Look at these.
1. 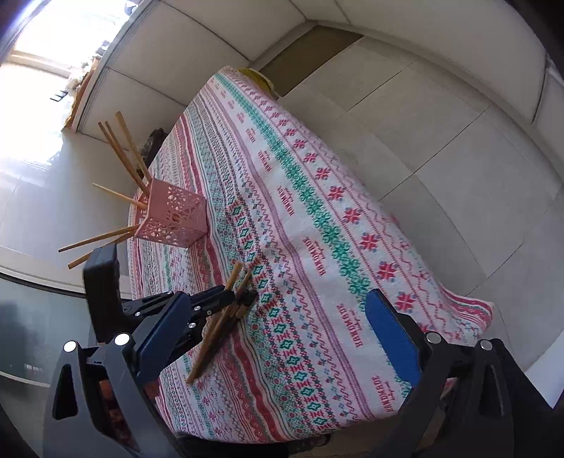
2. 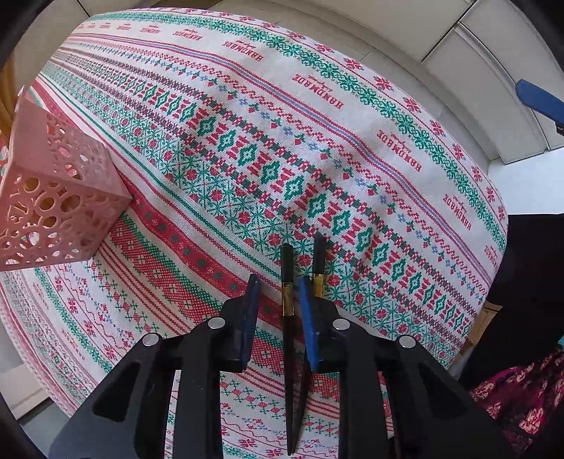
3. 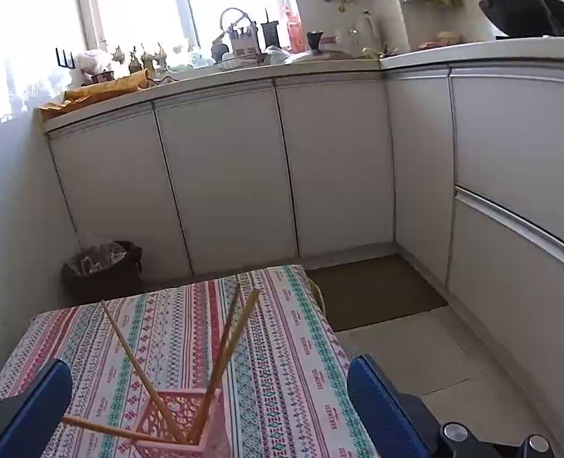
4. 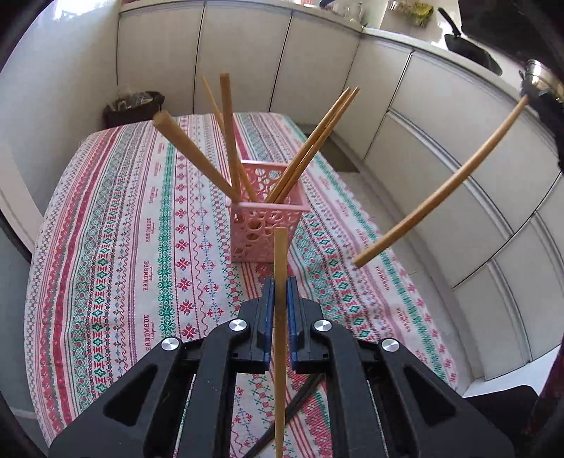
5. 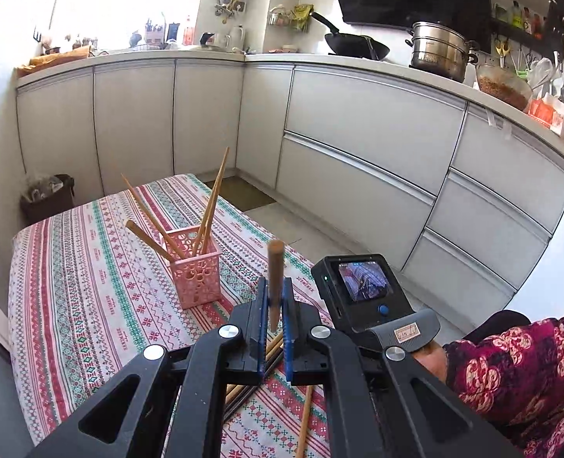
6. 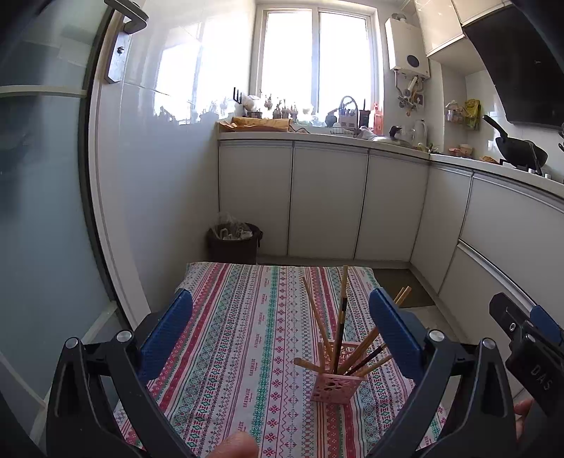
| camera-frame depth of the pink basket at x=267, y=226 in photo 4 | 0.214 m |
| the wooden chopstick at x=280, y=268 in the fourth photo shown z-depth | 0.117 m |
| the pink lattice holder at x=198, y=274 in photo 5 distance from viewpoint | 0.310 m |
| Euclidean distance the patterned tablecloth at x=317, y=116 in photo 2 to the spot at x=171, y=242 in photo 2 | 0.124 m |
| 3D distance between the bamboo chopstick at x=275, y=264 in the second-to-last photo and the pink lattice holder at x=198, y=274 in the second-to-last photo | 0.232 m |
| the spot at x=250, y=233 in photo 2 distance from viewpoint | 0.125 m |
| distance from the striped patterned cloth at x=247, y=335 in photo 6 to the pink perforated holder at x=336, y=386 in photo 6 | 0.240 m |
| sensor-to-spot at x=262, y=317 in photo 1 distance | 0.219 m |
